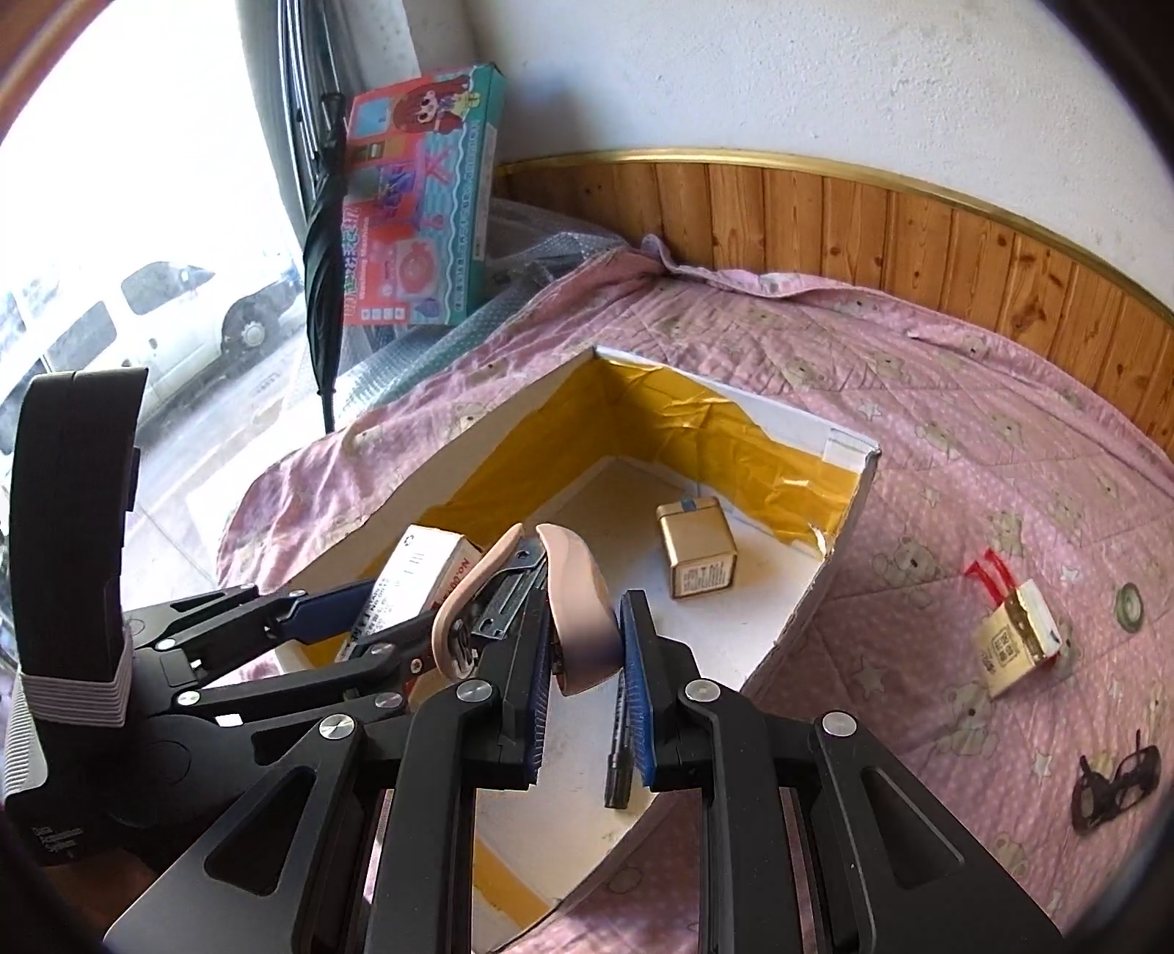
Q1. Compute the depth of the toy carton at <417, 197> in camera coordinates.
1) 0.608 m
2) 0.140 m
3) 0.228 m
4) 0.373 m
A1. 1) 0.608 m

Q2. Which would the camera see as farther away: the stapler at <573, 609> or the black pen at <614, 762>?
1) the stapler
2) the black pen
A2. 2) the black pen

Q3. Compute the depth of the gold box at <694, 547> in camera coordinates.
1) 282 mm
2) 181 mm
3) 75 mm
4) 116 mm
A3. 1) 282 mm

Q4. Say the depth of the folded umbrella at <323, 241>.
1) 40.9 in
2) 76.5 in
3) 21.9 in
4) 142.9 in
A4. 3) 21.9 in

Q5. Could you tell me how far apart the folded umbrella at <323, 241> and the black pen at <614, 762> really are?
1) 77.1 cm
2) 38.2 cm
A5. 1) 77.1 cm

